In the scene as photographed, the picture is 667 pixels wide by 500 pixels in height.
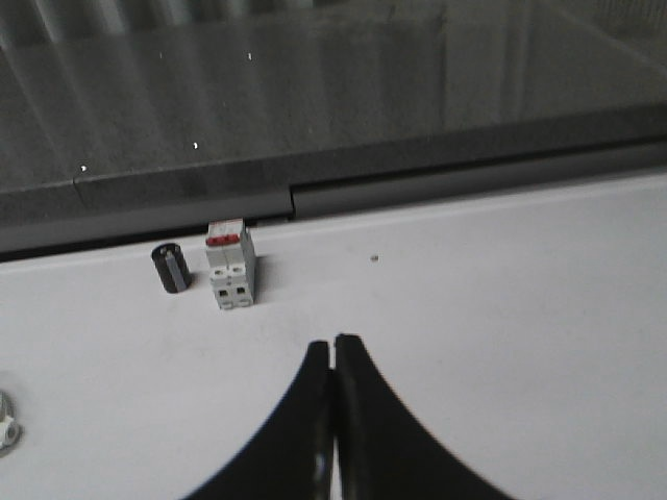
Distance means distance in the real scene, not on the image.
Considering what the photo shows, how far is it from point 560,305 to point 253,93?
0.479 metres

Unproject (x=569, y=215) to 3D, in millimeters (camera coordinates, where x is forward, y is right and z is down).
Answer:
(577, 267, -25)

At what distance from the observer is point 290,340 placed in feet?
1.556

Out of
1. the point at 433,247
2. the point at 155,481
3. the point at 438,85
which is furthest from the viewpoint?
the point at 438,85

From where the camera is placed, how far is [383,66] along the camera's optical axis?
0.744 metres

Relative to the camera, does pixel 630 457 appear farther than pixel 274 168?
No

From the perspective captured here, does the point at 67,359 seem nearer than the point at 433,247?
Yes

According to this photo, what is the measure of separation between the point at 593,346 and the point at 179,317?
1.241 feet

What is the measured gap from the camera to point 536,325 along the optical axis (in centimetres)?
45.4

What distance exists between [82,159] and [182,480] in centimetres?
39.4

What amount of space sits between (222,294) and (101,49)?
704mm

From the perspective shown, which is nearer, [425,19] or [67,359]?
[67,359]

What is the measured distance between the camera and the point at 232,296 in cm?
50.6

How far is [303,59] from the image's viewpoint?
80.8cm

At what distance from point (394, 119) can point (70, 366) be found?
0.424 metres

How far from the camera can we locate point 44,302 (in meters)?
0.556

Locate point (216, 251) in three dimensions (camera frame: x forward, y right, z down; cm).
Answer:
(49.2, -10.9, 1.3)

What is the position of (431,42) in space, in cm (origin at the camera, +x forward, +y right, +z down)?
(80.6, 15.9, -30.6)

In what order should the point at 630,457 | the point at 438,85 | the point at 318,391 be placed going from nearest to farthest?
the point at 318,391
the point at 630,457
the point at 438,85

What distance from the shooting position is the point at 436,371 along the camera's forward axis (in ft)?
1.403

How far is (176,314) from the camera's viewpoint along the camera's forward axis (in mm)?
518

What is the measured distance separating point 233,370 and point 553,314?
29.0 cm

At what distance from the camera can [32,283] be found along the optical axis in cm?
58.3
